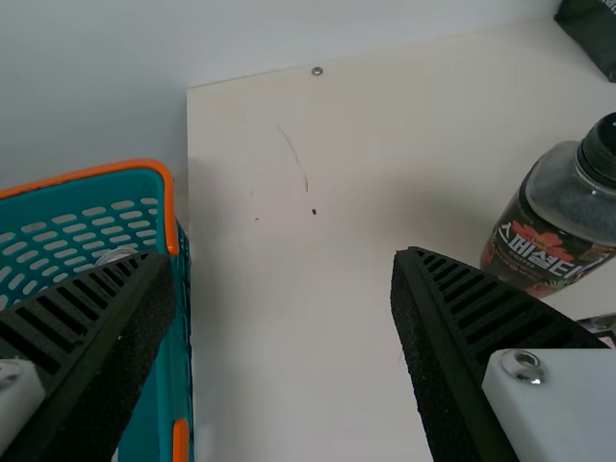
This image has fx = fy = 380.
* **farther-by the bottle at pixel (x=559, y=218) vs pixel (x=160, y=312):** 10.5 cm
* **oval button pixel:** no oval button visible
